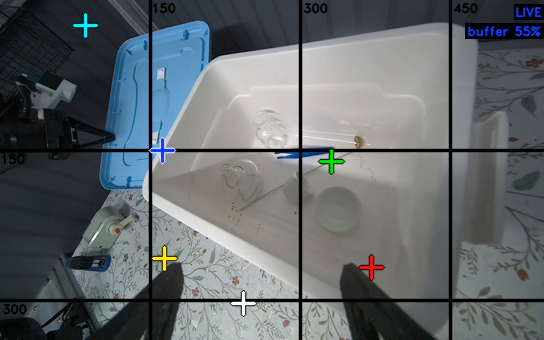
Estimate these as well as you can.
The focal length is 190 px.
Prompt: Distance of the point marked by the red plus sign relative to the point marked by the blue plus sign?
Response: 13.0 inches

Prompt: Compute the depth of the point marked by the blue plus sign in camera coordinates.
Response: 11.0 inches

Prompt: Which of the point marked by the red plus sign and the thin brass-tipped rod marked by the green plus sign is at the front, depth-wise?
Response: The point marked by the red plus sign

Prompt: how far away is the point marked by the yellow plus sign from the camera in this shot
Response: 16.6 inches

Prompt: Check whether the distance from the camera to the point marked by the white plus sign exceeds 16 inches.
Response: No

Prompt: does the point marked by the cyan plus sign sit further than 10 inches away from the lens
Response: Yes

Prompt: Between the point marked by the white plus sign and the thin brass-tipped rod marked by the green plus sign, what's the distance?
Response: 10.6 inches

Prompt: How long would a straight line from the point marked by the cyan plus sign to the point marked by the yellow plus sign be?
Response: 25.4 inches

